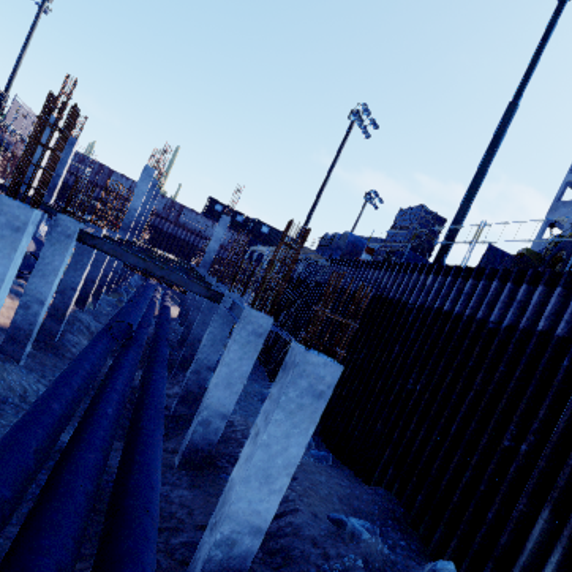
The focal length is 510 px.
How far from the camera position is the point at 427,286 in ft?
45.2

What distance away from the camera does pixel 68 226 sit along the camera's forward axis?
15.3 m

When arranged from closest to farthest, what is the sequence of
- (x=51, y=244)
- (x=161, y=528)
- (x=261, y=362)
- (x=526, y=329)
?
(x=161, y=528) < (x=526, y=329) < (x=51, y=244) < (x=261, y=362)

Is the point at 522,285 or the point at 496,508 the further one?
the point at 522,285

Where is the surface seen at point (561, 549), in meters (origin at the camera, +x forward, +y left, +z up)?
(6.33, -3.92, -3.73)

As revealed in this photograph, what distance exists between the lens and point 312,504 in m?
9.27

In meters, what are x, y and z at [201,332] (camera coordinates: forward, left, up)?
(21.10, 3.34, -2.05)

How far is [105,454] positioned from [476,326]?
25.6 ft

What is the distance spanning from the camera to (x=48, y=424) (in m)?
8.09

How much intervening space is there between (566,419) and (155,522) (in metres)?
6.30

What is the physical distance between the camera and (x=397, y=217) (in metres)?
21.1

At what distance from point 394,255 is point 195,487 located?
509 inches

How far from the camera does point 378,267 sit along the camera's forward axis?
17.8 meters

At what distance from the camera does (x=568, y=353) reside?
817cm

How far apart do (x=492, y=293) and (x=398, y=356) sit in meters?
3.62

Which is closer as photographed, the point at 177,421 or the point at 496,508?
the point at 496,508

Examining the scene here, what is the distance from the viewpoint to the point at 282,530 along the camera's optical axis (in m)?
8.25

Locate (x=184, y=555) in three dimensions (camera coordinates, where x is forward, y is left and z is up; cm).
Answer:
(764, 159, -426)

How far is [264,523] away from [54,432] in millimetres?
3784

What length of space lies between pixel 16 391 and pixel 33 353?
13.8 feet

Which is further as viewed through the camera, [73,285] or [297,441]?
[73,285]

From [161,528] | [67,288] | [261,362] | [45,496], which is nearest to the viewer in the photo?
[45,496]

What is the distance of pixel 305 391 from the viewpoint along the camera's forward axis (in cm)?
647
